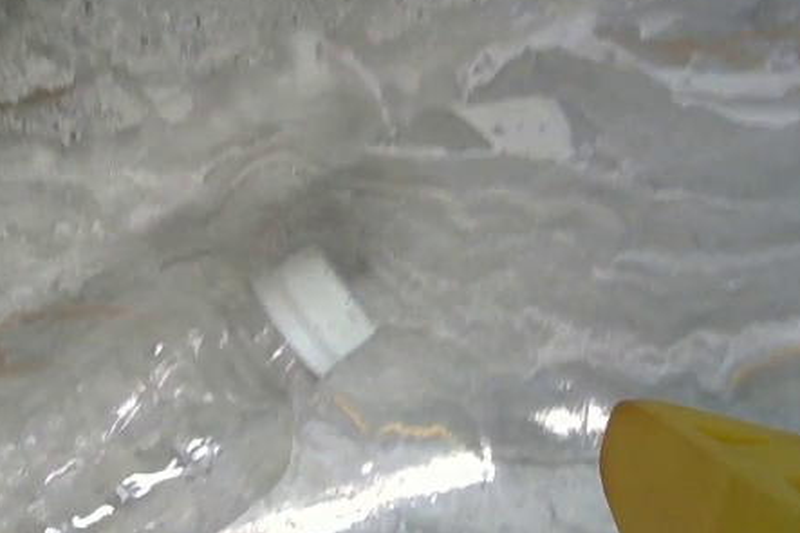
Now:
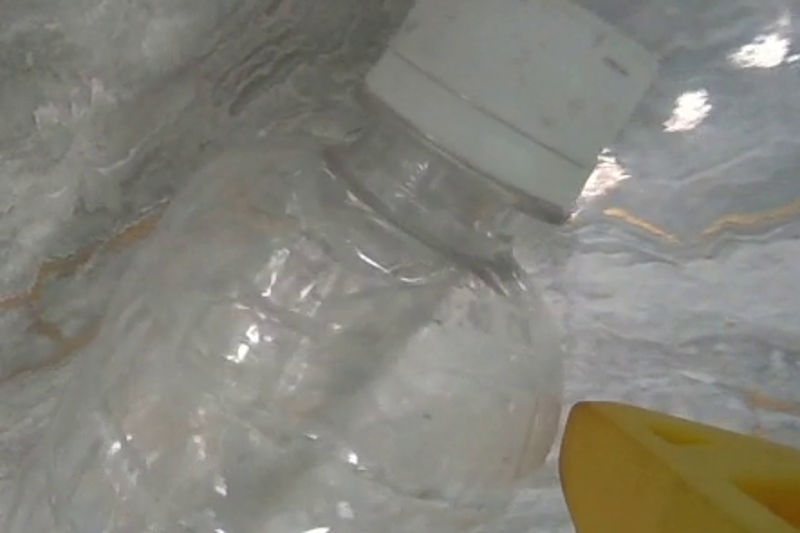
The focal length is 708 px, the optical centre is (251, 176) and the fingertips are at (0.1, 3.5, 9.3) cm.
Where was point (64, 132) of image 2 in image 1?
[67, 241]
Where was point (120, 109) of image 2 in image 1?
[103, 241]
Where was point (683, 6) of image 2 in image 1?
[398, 303]
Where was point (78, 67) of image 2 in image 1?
[92, 211]
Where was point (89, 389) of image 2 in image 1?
[8, 404]
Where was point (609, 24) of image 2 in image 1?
[356, 296]
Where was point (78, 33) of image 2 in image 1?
[100, 194]
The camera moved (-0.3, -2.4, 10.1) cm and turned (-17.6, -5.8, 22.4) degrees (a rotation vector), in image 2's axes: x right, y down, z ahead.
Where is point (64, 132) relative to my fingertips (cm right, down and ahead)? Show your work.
In image 1: (67, 241)
Lens distortion: small
Corrected for the turn = (67, 241) rotated by (17.6, 5.8, -22.4) degrees = (136, 79)
Shift in x = 136 - 64 = 72 px
Pixels from centre = 136 - 251 = -115 px
Depth = (focal length * move right - pixels from centre * move ahead) / shift = (708 * (-0.3) - (-115) * 10.1) / 72 = (-212.4 - (-1161.5)) / 72 = 949.1 / 72 = 13.2 cm
Right of the camera = (x - centre x) * depth / focal length = (64 - 251) * 13.2 / 708 = -3.5 cm
Down from the camera = (y - centre y) * depth / focal length = (132 - 176) * 13.2 / 708 = -0.8 cm
From the fingertips = (right, down, depth) - fingertips = (-3.5, -0.8, 13.2) - (0.1, 3.5, 9.3) = (-3.6, -4.3, 3.9) cm
Would closing now pinch that exact spot? no
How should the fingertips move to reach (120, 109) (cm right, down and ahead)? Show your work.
In image 1: (103, 241)
Lens distortion: small
Corrected for the turn = (103, 241) rotated by (17.6, 5.8, -22.4) degrees = (168, 65)
Shift in x = 168 - 120 = 48 px
Pixels from centre = 168 - 251 = -83 px
Depth = (focal length * move right - pixels from centre * move ahead) / shift = (708 * (-0.3) - (-83) * 10.1) / 48 = (-212.4 - (-838.3)) / 48 = 625.9 / 48 = 13.0 cm
Right of the camera = (x - centre x) * depth / focal length = (120 - 251) * 13.0 / 708 = -2.4 cm
Down from the camera = (y - centre y) * depth / focal length = (109 - 176) * 13.0 / 708 = -1.2 cm
From the fingertips = (right, down, depth) - fingertips = (-2.4, -1.2, 13.0) - (0.1, 3.5, 9.3) = (-2.5, -4.7, 3.7) cm
Would closing now pinch that exact spot? no
